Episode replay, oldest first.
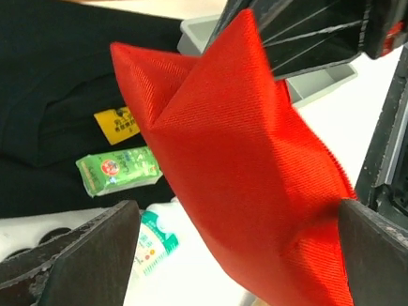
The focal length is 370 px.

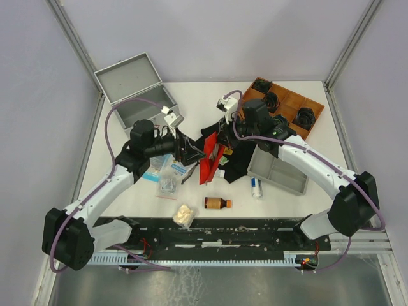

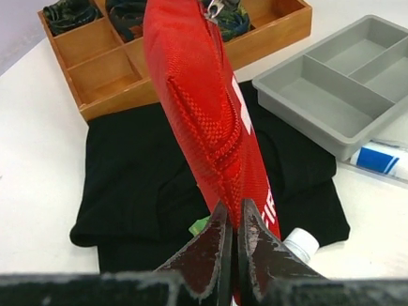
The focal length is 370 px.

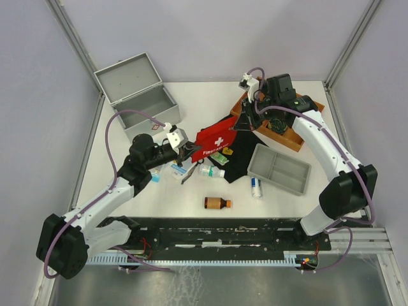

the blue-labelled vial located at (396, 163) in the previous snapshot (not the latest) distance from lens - 363 millimetres
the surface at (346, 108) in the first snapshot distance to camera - 519 millimetres
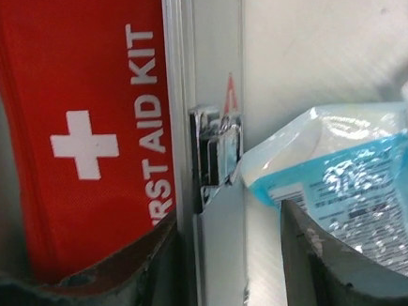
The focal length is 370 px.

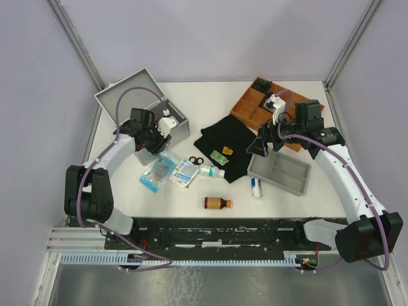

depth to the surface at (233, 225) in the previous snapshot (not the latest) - 179 millimetres
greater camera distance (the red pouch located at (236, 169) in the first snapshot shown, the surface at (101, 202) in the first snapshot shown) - The surface at (101, 202) in the first snapshot shown
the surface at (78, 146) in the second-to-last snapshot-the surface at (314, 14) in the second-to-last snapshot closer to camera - The surface at (314, 14) in the second-to-last snapshot
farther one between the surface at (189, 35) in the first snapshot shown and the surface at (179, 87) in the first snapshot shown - The surface at (189, 35) in the first snapshot shown
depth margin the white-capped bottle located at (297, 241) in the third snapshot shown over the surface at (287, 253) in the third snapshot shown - 238 millimetres
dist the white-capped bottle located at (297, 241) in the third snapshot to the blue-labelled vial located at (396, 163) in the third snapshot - 140 millimetres
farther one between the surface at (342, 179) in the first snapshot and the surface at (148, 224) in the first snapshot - The surface at (148, 224) in the first snapshot
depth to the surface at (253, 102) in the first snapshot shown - 134 millimetres
